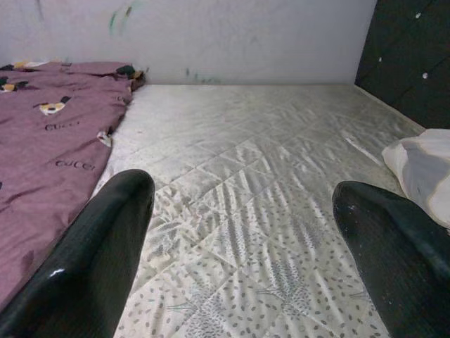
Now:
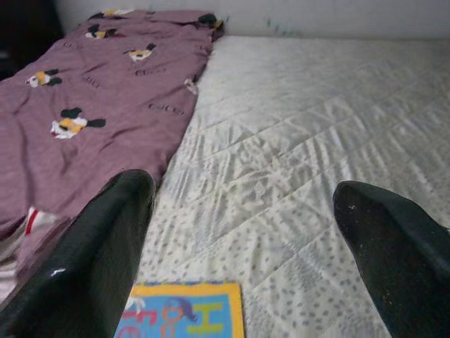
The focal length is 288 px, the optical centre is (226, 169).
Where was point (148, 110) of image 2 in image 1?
[54, 167]
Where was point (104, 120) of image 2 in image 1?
[1, 183]
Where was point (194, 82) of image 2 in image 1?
[109, 134]
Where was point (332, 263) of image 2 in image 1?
[234, 313]
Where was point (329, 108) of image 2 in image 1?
[240, 151]
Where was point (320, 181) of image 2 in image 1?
[227, 227]
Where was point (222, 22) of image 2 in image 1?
[142, 72]
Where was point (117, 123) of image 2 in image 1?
[15, 185]
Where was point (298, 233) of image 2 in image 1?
[202, 285]
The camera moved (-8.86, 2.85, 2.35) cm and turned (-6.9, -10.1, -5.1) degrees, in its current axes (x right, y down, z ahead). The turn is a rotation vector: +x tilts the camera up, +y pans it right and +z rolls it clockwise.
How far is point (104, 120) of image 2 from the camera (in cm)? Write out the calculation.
Same point in image 1: (1, 183)
Lens distortion: small
Without the rotation = (1, 183) rotated by (6.9, 10.1, 5.1) degrees = (74, 133)
Disparity in x = 74 − 104 = -30 px
Pixels from centre = 74 − 226 = -152 px
Depth = (focal length × move right − pixels from centre × move ahead) ÷ disparity = (288 × (-8.86) − (-152) × 2.35) ÷ (-30) = (-2551.68 − (-357.2)) ÷ (-30) = -2194.48 ÷ (-30) = 73.1 cm
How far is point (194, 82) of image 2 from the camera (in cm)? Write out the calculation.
Same point in image 1: (109, 134)
Lens distortion: small
Without the rotation = (109, 134) rotated by (6.9, 10.1, 5.1) degrees = (168, 93)
Disparity in x = 168 − 194 = -26 px
Pixels from centre = 168 − 226 = -58 px
Depth = (focal length × move right − pixels from centre × move ahead) ÷ disparity = (288 × (-8.86) − (-58) × 2.35) ÷ (-26) = (-2551.68 − (-136.3)) ÷ (-26) = -2415.38 ÷ (-26) = 92.9 cm
